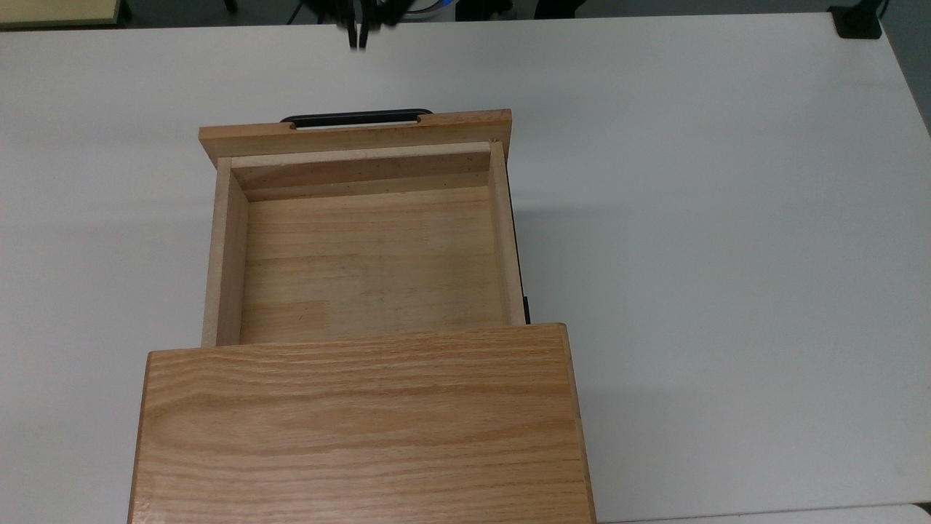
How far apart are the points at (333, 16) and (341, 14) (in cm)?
1.4
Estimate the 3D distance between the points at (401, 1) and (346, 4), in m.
0.053
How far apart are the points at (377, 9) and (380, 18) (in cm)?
1.0
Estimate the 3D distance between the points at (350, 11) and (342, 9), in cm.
3.1
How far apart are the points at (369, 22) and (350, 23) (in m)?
0.020
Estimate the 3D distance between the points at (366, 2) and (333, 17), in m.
0.051
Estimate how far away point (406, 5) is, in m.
0.637
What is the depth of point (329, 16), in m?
0.653
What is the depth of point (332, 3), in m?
0.658
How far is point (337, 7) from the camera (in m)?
0.634
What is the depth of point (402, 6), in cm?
63.7
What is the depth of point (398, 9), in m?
0.642
